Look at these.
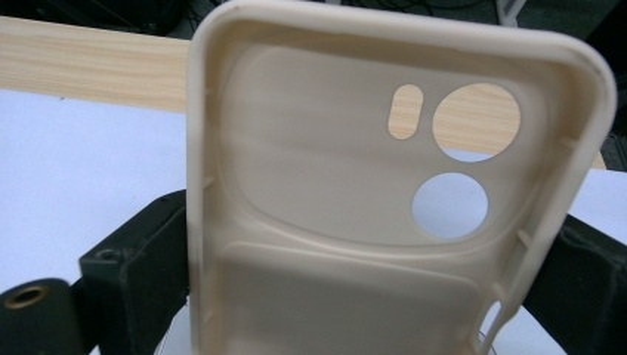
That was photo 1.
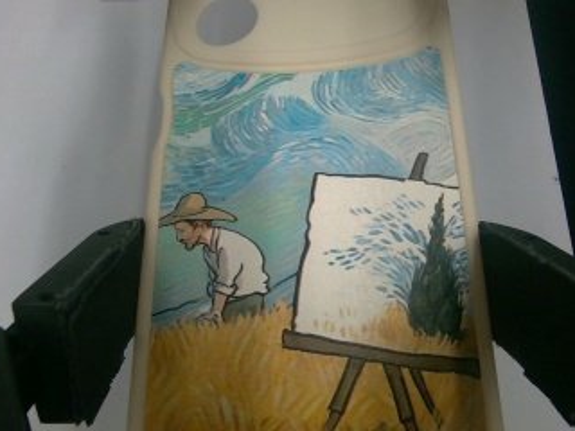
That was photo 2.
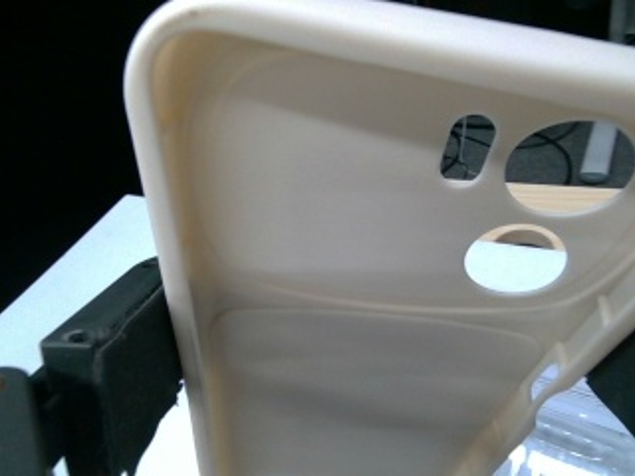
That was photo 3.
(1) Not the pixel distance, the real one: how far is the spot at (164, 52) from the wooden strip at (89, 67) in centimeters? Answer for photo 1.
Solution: 5.5 centimeters
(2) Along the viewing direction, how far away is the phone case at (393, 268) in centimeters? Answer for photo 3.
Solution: 7.3 centimeters
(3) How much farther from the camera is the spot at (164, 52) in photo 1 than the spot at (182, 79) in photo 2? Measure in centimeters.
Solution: 16.3 centimeters
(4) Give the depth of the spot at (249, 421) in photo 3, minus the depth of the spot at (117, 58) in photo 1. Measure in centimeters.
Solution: -14.7 centimeters
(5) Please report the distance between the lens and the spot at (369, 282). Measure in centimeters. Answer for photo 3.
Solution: 7.5 centimeters
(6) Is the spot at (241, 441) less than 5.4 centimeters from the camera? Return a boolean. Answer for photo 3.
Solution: false
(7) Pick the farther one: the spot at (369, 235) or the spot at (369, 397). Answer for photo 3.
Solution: the spot at (369, 397)
